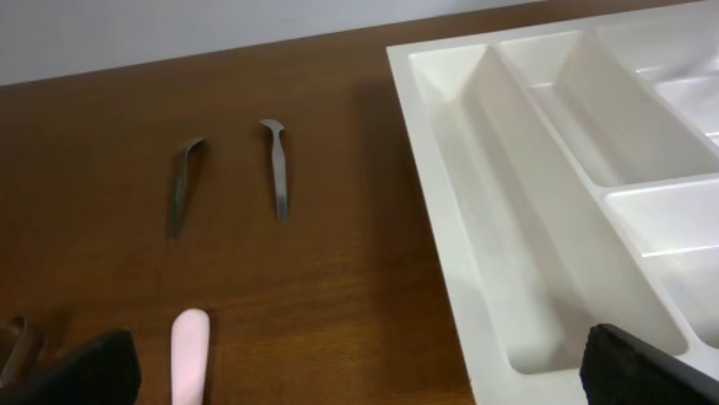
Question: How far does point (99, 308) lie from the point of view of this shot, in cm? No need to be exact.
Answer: It's about 31 cm away.

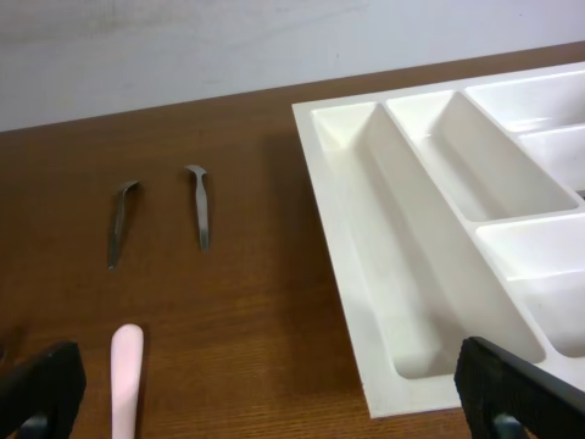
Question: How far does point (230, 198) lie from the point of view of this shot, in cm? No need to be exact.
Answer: It's about 39 cm away.

